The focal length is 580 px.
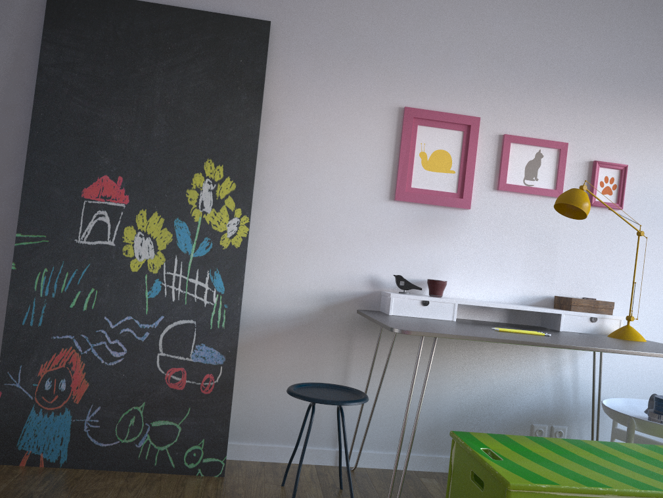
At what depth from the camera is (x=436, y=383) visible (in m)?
2.79

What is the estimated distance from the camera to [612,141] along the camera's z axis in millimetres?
2923

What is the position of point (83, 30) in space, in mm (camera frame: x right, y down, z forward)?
(-1072, -939, 2569)

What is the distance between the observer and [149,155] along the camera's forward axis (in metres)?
2.54

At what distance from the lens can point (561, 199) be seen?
8.04 ft

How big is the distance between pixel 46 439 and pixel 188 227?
1052mm

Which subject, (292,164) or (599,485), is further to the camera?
(292,164)

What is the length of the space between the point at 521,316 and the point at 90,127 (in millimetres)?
2159

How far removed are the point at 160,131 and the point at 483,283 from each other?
1.65 metres

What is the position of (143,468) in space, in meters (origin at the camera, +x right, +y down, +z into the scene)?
(-0.79, 0.92, 2.39)

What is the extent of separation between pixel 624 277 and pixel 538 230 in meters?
0.52

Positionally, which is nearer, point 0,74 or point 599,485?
point 599,485

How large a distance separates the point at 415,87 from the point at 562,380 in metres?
1.61

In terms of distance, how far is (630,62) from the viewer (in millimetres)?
2941

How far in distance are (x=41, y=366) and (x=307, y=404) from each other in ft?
3.81

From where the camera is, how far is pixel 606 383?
2.90 m

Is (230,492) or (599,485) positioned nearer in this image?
(599,485)

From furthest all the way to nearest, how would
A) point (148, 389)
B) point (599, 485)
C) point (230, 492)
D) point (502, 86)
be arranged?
point (502, 86) > point (148, 389) > point (230, 492) > point (599, 485)

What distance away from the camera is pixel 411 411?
9.09 ft

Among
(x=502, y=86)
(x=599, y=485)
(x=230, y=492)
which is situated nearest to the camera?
(x=599, y=485)

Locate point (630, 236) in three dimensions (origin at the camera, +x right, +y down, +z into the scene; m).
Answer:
(1.50, -0.06, 2.93)

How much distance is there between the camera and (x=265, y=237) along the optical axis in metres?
2.70

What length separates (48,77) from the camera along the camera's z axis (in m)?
2.53
